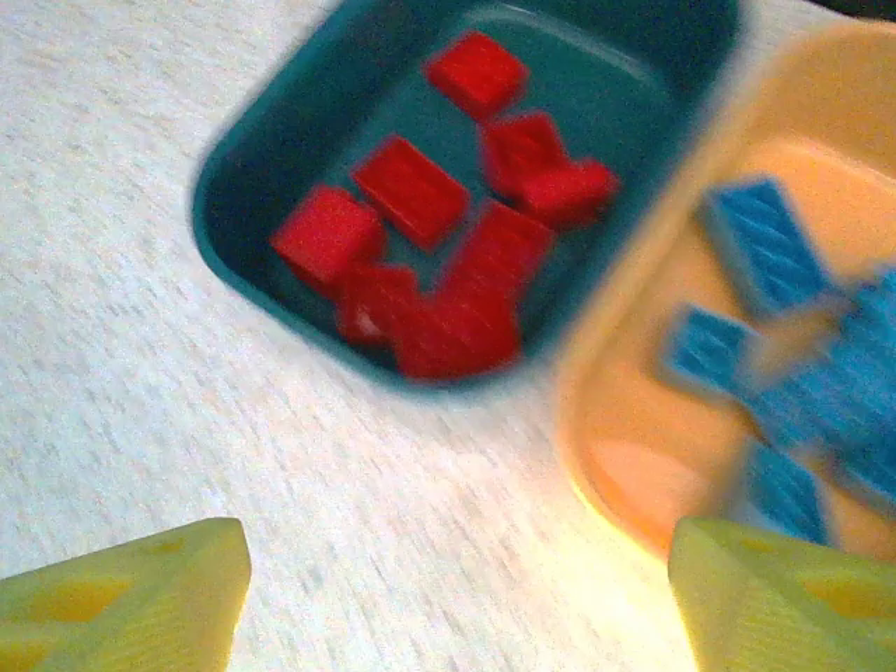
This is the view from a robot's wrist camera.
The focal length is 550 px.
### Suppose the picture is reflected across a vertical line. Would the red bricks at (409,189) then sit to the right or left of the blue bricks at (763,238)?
Right.

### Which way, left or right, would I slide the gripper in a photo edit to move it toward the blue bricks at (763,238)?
Right.

